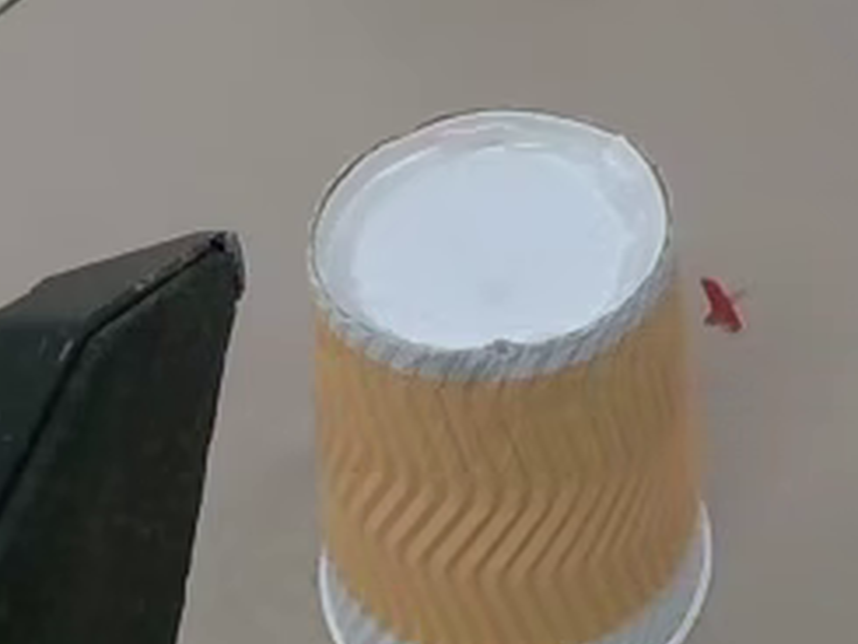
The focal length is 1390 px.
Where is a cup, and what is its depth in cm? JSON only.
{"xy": [509, 404], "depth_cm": 18.2}
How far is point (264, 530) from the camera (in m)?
0.249
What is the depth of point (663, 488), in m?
0.207
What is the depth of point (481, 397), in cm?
18.0
